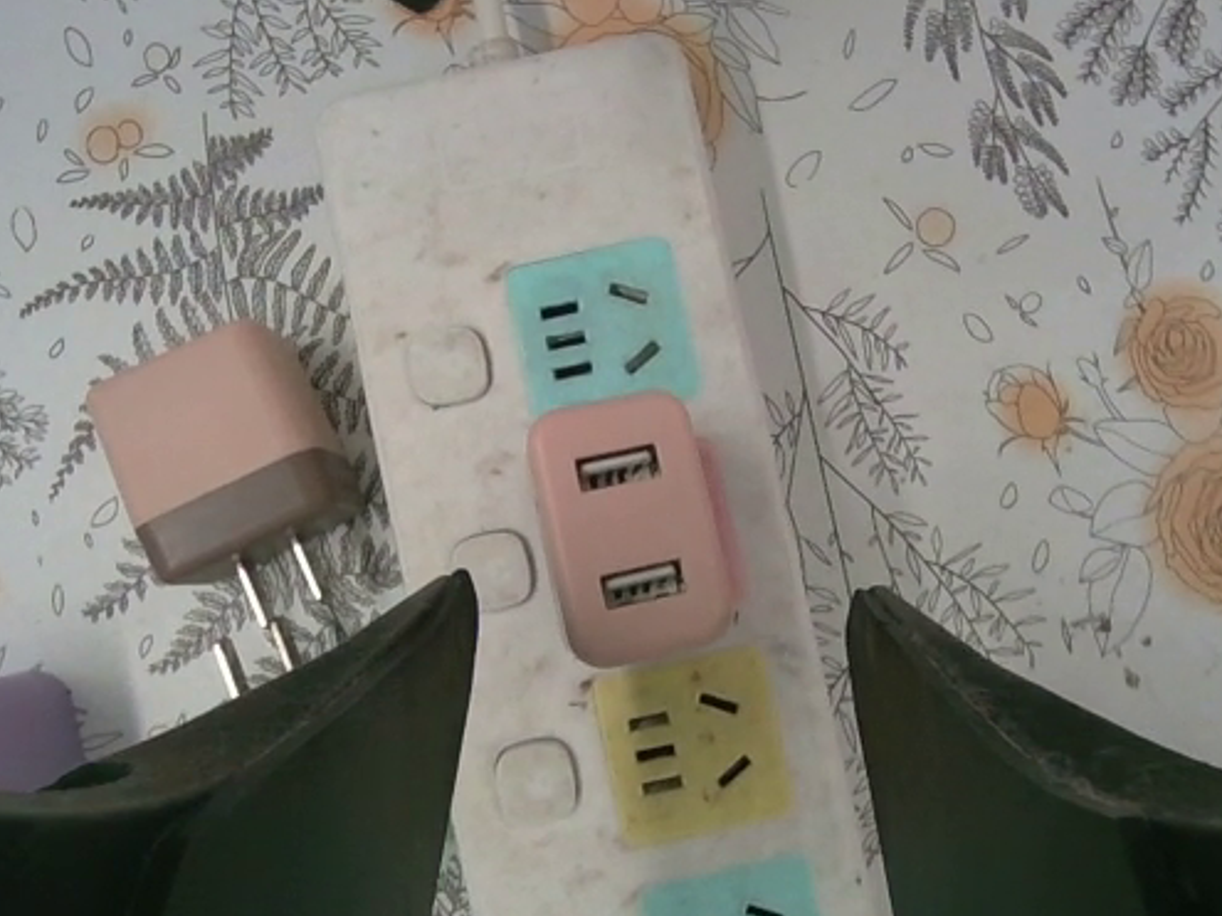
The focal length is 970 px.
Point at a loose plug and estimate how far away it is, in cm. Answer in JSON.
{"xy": [225, 460], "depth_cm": 19.7}
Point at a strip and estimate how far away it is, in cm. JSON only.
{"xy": [433, 216], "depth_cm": 19.6}
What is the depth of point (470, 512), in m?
0.193
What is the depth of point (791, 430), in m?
0.225
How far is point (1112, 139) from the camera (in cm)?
23.1
